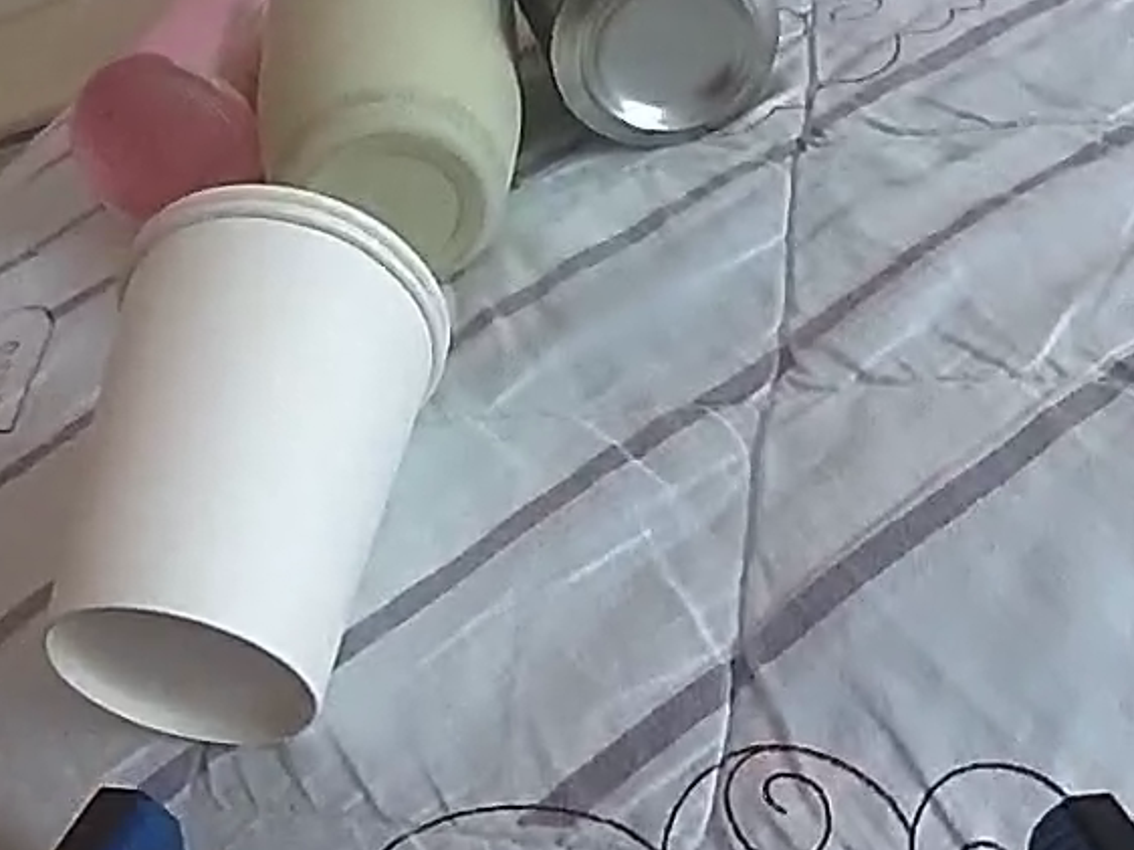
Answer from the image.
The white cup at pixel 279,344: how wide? 5.9 cm
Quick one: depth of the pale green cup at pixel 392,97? 28.8 cm
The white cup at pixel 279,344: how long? 10.9 cm
